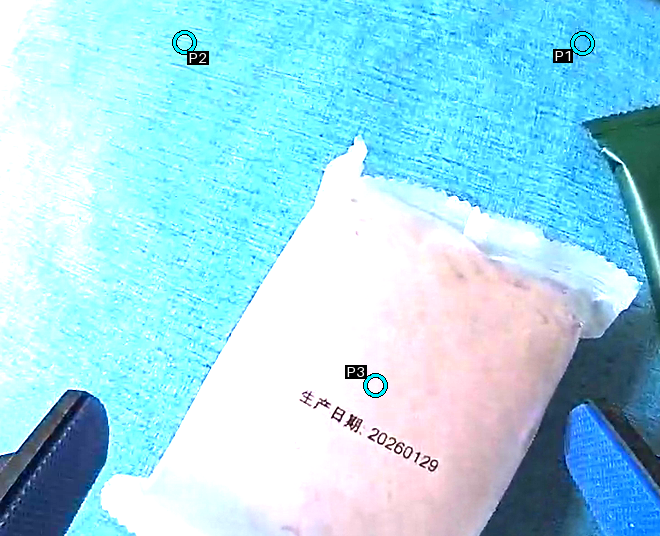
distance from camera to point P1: 0.15m.
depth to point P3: 0.11m.
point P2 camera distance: 0.17m.
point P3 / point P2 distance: 0.13m.
